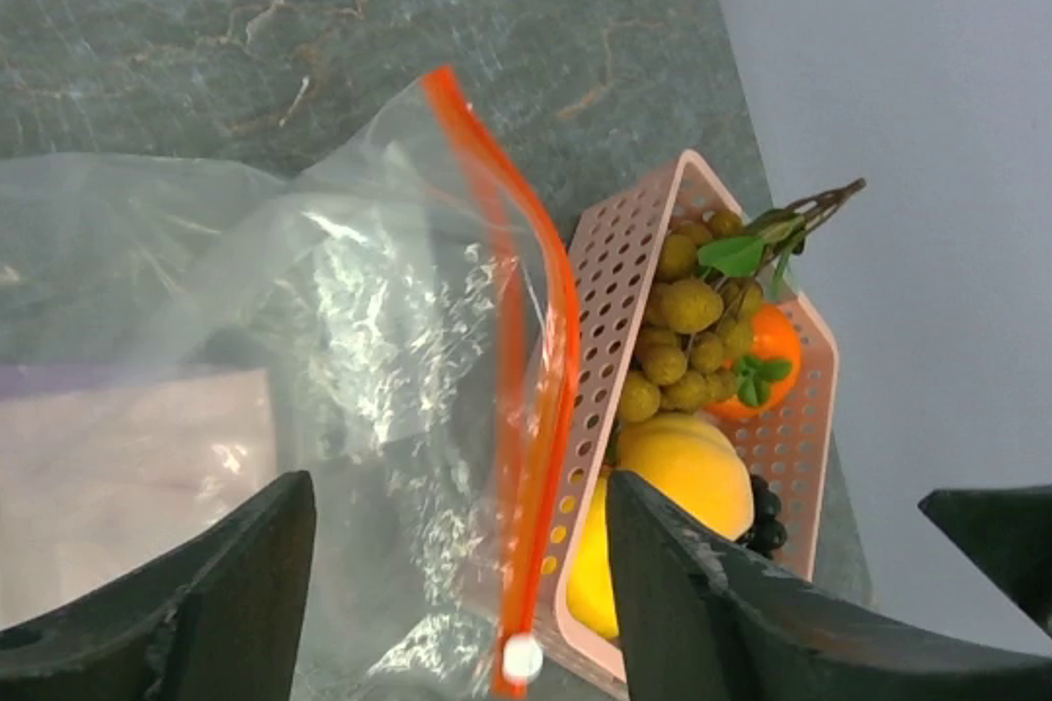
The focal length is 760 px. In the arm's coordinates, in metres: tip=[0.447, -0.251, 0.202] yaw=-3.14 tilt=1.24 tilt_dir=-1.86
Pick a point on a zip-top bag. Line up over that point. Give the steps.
Zip-top bag: at (360, 309)
Spot straight below the gripper: (166, 529)
Error right in the picture ~ 0.080 m
Error up in the picture ~ 0.101 m
Picture right, in the arm's axes = (cos(yaw), sin(yaw)) = (cos(-3.14), sin(-3.14)) = (-1.000, -0.002)
Picture up, in the arm's axes = (-sin(yaw), cos(yaw)) = (0.002, -1.000)
Move = error right * picture right + error up * picture up = 0.080 * (-1.000, -0.002) + 0.101 * (0.002, -1.000) = (-0.080, -0.101) m
Target = tip + move = (0.447, -0.251) + (-0.080, -0.101) = (0.367, -0.352) m
Length of the move = sqrt((-0.080)**2 + (-0.101)**2) = 0.129 m
Already lined up (within 0.02 m)? 0.129 >= 0.02, so no
